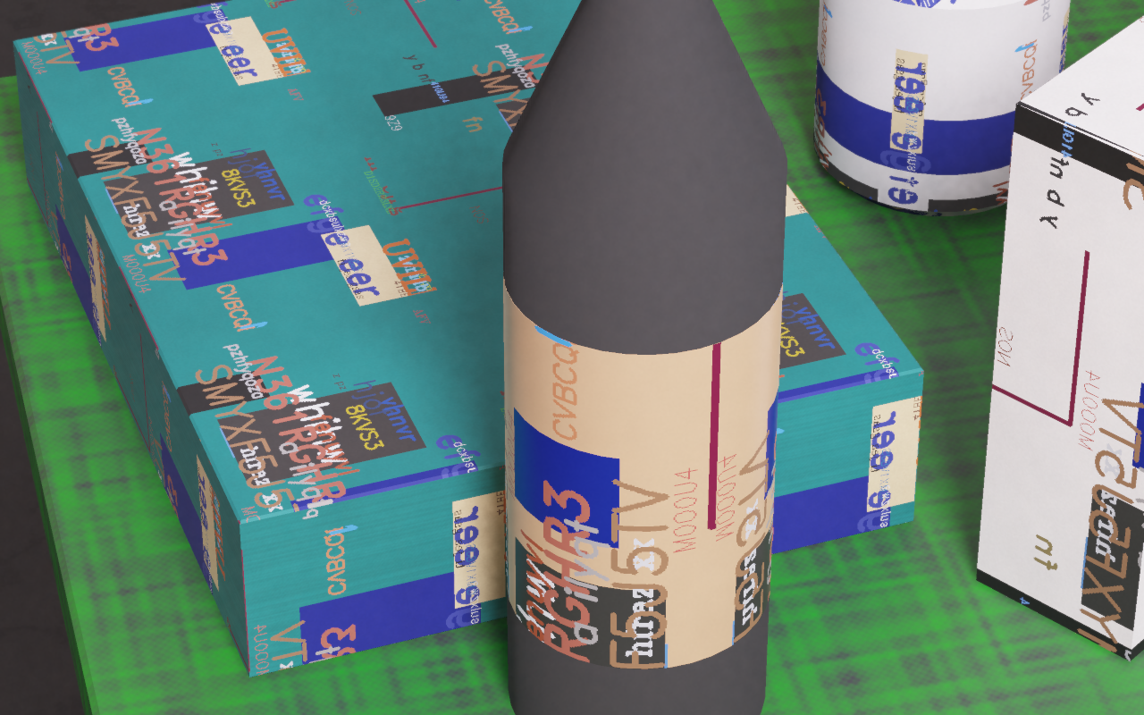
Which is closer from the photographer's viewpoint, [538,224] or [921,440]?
[538,224]

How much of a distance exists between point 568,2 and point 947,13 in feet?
0.45

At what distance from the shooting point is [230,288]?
46.96 inches

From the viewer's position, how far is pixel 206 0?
9.956ft

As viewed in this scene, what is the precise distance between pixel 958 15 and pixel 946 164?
0.06 meters

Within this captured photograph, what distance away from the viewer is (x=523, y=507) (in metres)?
1.07

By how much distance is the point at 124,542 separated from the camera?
3.896 feet

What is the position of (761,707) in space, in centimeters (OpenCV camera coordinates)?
(5.5, 10.2, 112.3)

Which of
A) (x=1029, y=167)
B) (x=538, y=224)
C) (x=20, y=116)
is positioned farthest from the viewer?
(x=20, y=116)

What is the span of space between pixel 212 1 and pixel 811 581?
1.93m

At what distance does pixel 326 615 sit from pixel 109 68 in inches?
9.91

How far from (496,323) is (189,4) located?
6.205ft

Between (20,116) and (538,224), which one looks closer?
(538,224)

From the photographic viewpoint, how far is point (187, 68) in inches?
50.98

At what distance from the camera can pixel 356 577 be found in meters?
1.13

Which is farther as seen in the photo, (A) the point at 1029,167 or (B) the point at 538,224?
(A) the point at 1029,167

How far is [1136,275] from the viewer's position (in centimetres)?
106.8

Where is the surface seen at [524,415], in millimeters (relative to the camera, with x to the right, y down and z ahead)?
(-13, 16, 1048)

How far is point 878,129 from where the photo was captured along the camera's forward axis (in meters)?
1.31

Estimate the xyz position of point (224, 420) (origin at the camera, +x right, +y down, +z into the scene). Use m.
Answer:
(-0.103, 0.019, 1.139)

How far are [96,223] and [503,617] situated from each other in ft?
0.62

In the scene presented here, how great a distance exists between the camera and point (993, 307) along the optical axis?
1.29m

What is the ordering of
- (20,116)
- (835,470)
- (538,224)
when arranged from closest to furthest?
1. (538,224)
2. (835,470)
3. (20,116)
